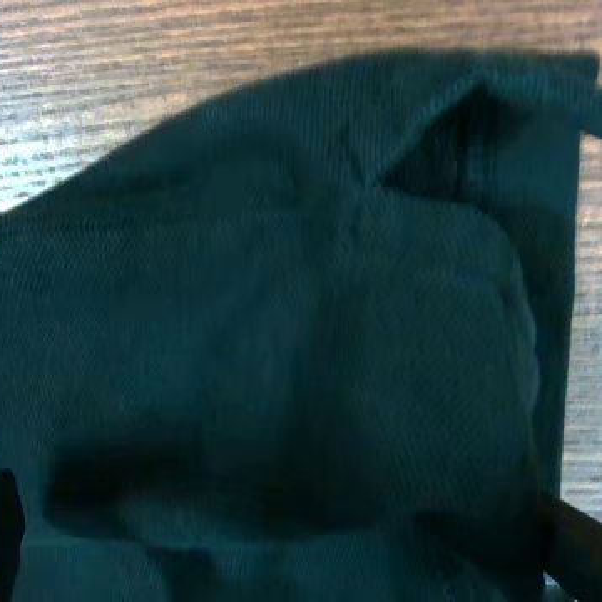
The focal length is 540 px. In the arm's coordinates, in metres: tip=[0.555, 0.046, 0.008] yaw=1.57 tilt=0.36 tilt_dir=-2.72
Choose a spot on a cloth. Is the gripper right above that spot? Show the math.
Cloth: at (241, 340)
Where the gripper would land: (270, 476)
Gap right in the picture ≈ -0.006 m
Gap up in the picture ≈ 0.026 m
Picture right, in the arm's axes = (cos(yaw), sin(yaw)) = (cos(1.57), sin(1.57)) = (0.001, 1.000)
Picture up, in the arm's axes = (-sin(yaw), cos(yaw)) = (-1.000, 0.001)
Move = gap right × picture right + gap up × picture up = -0.006 × (0.001, 1.000) + 0.026 × (-1.000, 0.001) = (-0.026, -0.006) m
Target = tip + move = (0.555, 0.046) + (-0.026, -0.006) = (0.529, 0.040) m
Length of the move = √((-0.026)² + (-0.006)²) = 0.027 m
Lined up (within 0.02 m)? 0.027 ≥ 0.02, so no
